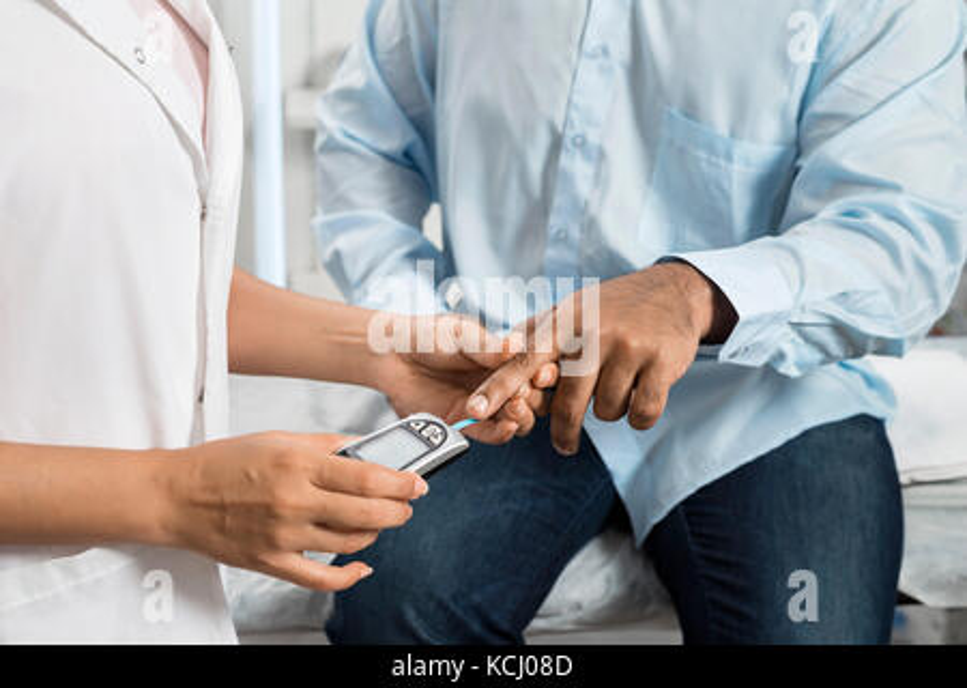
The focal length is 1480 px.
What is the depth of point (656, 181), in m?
1.257
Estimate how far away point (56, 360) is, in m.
0.923
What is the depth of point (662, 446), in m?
1.252
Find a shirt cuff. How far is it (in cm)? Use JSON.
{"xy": [748, 299], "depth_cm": 110.3}
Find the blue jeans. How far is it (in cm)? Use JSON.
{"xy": [693, 547], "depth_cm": 119.1}
